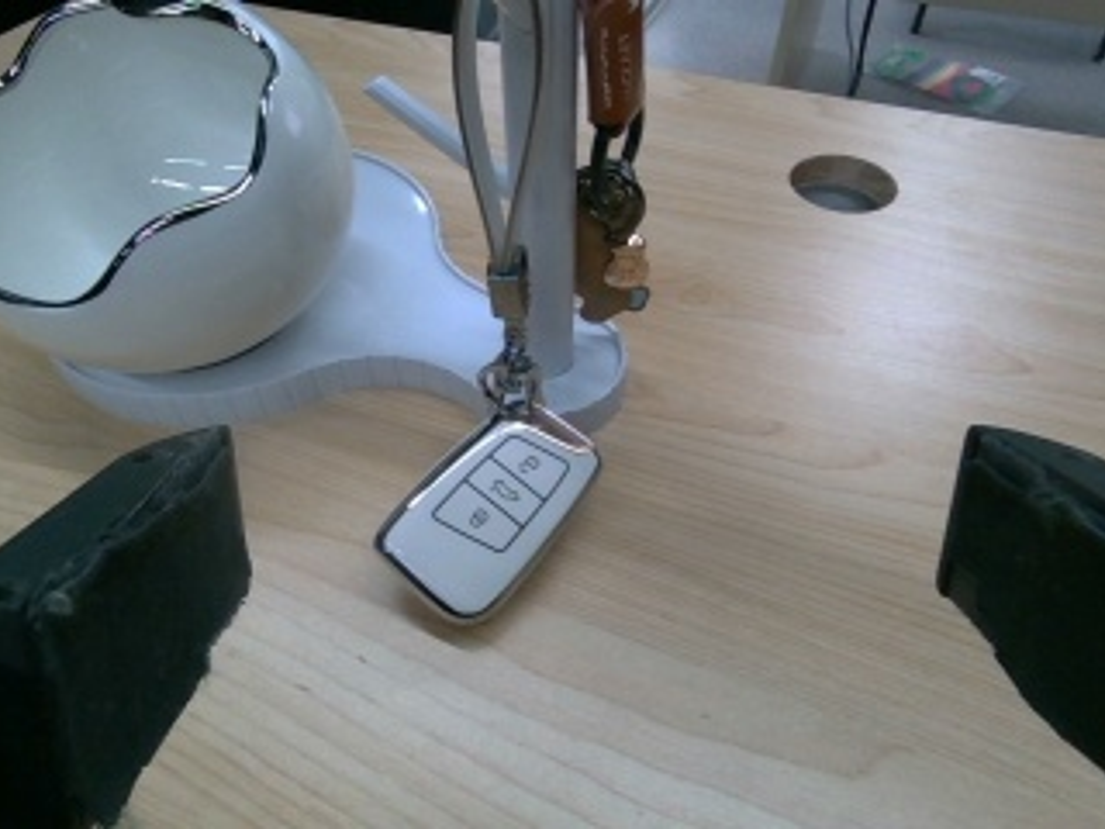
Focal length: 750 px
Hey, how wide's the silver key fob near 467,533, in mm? 39mm
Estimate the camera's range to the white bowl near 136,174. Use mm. 290mm
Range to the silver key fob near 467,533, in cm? 21.1cm
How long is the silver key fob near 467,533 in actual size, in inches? 2.6in
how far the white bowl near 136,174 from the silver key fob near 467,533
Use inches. 7.9in
